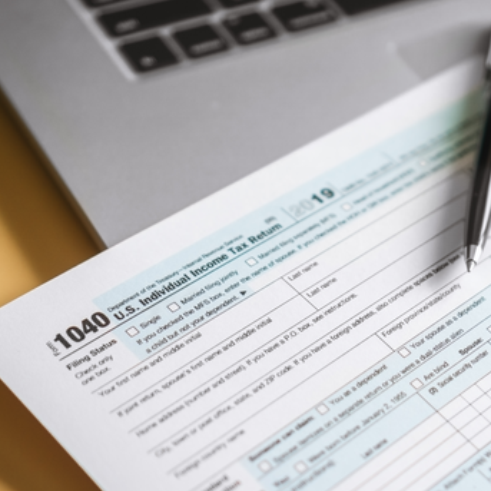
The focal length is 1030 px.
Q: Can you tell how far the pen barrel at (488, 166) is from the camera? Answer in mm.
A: 369mm from the camera.
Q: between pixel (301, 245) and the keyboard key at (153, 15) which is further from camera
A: The more distant is the keyboard key at (153, 15).
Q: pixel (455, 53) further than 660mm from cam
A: No
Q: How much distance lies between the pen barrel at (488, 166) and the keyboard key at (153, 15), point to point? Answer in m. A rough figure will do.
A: ~0.15m
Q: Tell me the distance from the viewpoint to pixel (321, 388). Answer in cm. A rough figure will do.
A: About 32cm from the camera.
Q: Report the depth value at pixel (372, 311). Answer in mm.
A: 338mm.
